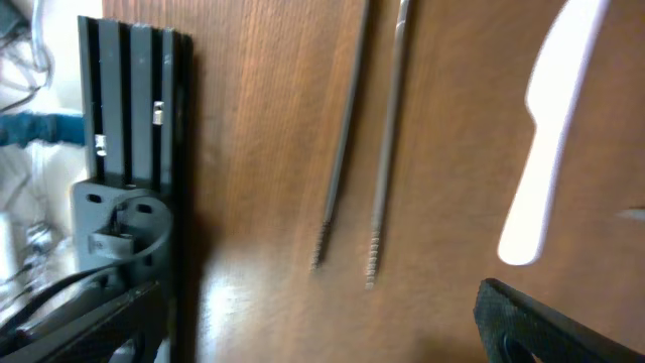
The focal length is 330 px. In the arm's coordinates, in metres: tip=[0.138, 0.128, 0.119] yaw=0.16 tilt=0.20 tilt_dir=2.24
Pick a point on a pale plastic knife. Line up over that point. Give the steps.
Pale plastic knife: pixel (567, 45)
Going straight down, the gripper lands at: (342, 179)
Offset right in the image ≈ 0.127 m
Offset up in the image ≈ 0.084 m
Image right, in the arm's axes = (cos(yaw), sin(yaw)) = (cos(0.16), sin(0.16)) = (0.987, 0.159)
Image up, in the arm's axes = (-sin(yaw), cos(yaw)) = (-0.159, 0.987)
Move = offset right * image right + offset up * image up = 0.127 * (0.987, 0.159) + 0.084 * (-0.159, 0.987) = (0.112, 0.103) m
Goal = tip + move = (0.138, 0.128) + (0.112, 0.103) = (0.250, 0.231) m
Length of the move = sqrt(0.112^2 + 0.103^2) = 0.152 m
Lined up before moving (within 0.02 m)? 0.152 >= 0.02, so no
